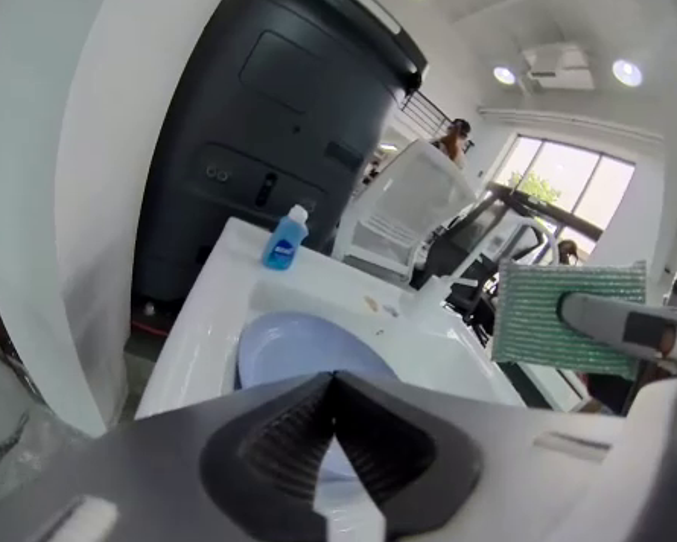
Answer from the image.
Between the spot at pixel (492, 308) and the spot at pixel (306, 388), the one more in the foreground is the spot at pixel (306, 388).
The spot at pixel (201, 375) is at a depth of 163 millimeters.
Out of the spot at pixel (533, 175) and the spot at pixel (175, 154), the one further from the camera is the spot at pixel (533, 175).
